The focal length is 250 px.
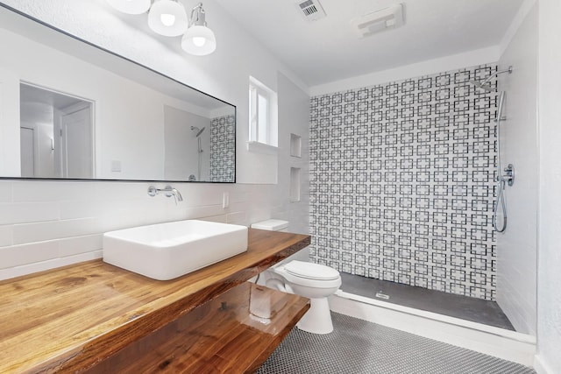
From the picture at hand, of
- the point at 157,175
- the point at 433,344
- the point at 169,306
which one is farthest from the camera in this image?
the point at 433,344

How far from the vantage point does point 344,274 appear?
2.93 m

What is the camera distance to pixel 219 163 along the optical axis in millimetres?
1793

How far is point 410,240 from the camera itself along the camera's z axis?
268 cm

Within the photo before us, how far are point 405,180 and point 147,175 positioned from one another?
2476 millimetres

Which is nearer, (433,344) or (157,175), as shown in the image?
(157,175)

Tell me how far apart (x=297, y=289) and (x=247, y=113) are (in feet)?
4.80

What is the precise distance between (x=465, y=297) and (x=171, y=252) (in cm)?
275

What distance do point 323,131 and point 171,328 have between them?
2626 millimetres

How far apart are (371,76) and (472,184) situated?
1.55 meters

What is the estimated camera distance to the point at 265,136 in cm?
256

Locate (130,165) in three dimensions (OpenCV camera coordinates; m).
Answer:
(-0.75, -0.11, 1.26)

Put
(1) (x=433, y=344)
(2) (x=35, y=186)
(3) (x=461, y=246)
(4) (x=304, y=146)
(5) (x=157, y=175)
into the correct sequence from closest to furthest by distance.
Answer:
(2) (x=35, y=186) < (5) (x=157, y=175) < (1) (x=433, y=344) < (3) (x=461, y=246) < (4) (x=304, y=146)

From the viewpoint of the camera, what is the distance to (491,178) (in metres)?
2.34

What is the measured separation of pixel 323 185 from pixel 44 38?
270cm

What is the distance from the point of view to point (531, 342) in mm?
1567

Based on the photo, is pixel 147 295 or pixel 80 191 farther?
pixel 80 191

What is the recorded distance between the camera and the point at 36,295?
2.49 ft

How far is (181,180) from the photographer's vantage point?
153 centimetres

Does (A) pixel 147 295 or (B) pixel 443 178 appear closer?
(A) pixel 147 295

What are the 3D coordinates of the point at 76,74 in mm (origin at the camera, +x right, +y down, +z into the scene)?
(-868, -481, 1068)

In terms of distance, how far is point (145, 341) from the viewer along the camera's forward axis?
1147mm

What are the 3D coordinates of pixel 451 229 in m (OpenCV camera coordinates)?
(1.71, 0.42, 2.50)
